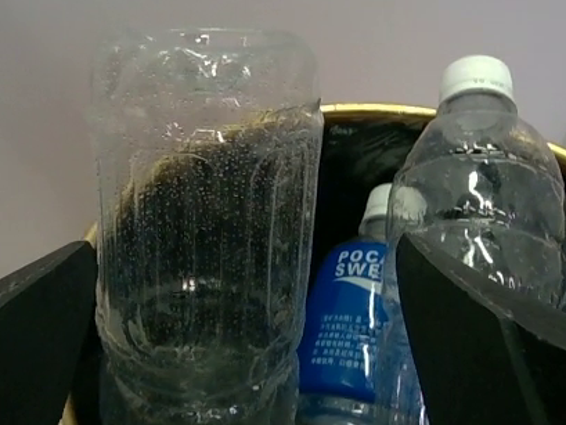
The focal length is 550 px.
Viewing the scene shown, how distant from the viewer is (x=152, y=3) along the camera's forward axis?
0.308m

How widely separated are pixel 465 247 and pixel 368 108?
11.1 centimetres

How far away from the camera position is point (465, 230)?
17.5cm

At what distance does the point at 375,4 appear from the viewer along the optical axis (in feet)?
1.238

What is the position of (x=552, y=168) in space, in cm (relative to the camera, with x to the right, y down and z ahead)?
(9.2, -1.5, 18.8)

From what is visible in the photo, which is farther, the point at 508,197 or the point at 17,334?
the point at 508,197

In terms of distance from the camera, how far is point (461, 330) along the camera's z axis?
10.3 centimetres

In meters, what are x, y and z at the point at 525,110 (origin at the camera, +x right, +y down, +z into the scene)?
(0.232, -0.098, 0.526)

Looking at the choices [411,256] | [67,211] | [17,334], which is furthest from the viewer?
[67,211]

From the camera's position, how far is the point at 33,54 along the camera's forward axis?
11.59 inches

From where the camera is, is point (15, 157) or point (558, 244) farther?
point (15, 157)

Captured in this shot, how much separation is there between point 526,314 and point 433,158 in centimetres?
10.9

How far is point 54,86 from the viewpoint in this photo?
1.016 ft

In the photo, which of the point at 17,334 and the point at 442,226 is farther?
the point at 442,226

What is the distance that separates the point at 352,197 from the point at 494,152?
0.107m

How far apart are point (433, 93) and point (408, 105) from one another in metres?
0.205

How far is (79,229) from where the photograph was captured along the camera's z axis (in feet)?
1.231

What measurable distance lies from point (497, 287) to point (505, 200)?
8.0 cm

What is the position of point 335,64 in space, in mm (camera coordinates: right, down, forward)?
(38, -107, 392)

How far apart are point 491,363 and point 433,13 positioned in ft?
1.207

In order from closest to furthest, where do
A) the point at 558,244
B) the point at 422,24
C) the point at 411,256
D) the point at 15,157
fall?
the point at 411,256
the point at 558,244
the point at 15,157
the point at 422,24

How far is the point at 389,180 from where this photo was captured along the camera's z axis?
0.281 m

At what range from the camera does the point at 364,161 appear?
276 mm
